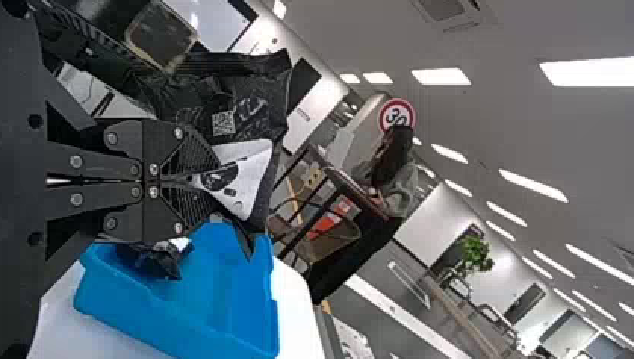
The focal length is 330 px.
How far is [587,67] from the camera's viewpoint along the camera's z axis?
225.0 cm

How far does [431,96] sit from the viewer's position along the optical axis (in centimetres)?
464.9

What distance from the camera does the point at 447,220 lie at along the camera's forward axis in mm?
6701

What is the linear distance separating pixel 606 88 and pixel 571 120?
1.958ft

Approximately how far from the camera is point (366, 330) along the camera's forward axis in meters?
2.965

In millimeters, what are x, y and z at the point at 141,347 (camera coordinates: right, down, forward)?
(-184, 177, 344)

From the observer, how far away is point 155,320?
1.091ft

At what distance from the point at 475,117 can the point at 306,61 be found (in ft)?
13.200

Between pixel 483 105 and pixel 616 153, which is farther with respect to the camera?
pixel 483 105

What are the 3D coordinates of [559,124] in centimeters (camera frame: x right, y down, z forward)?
(234.5, -52.9, 312.5)

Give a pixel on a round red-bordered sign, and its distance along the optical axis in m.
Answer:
[386, 112], 3.646 m

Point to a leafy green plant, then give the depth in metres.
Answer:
[474, 253], 6.469 metres

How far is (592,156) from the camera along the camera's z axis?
3.141 meters

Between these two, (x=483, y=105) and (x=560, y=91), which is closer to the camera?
(x=560, y=91)

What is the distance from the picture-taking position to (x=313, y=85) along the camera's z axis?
23.372 ft

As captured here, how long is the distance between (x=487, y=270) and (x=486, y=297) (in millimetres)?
525

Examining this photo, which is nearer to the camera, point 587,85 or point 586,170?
point 587,85

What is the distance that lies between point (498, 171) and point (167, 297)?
5.507 metres

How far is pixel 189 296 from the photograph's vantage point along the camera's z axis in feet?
1.530
